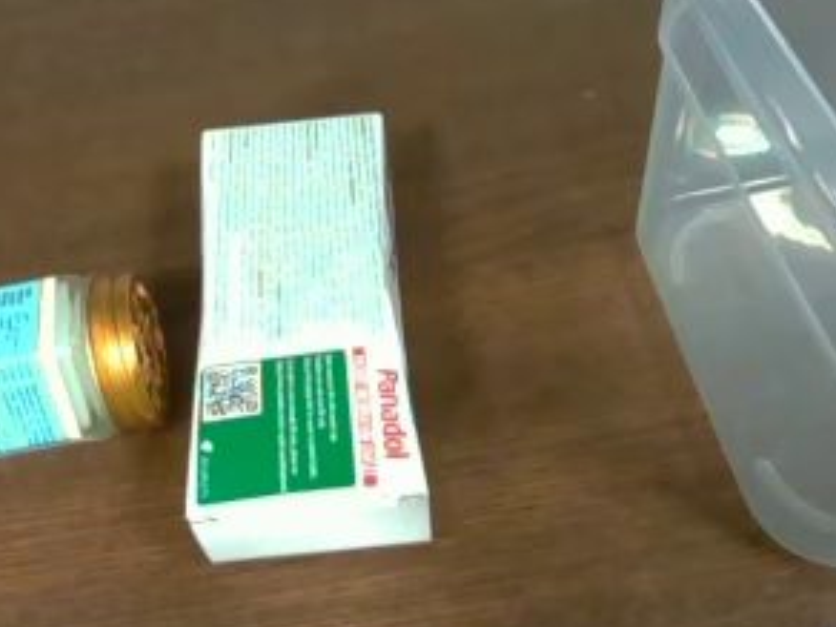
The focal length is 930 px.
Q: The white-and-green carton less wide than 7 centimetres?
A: yes
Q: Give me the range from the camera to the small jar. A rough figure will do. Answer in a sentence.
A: From the viewpoint of this photo, the small jar is 21 centimetres away.
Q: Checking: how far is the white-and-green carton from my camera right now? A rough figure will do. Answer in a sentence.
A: The z-distance from the camera to the white-and-green carton is 20 centimetres.
